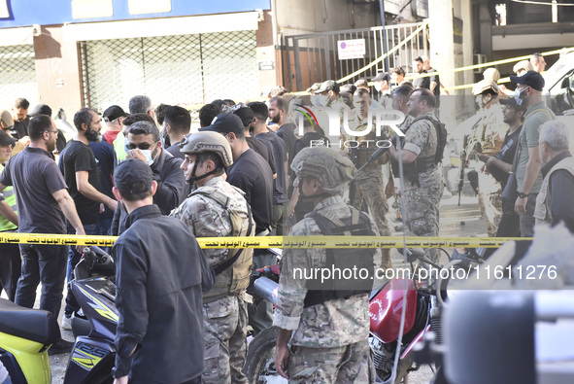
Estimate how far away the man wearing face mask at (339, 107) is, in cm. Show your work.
Endpoints: (322, 83), (349, 137)
Physical size: about 30.6 cm
Size in the image = sqrt((349 - 322)^2 + (137 - 83)^2) = 60 px
Focal length: about 730 px
Depth = focal length * physical size / size in the image = 730 * 30.6 / 60 = 372.3 cm
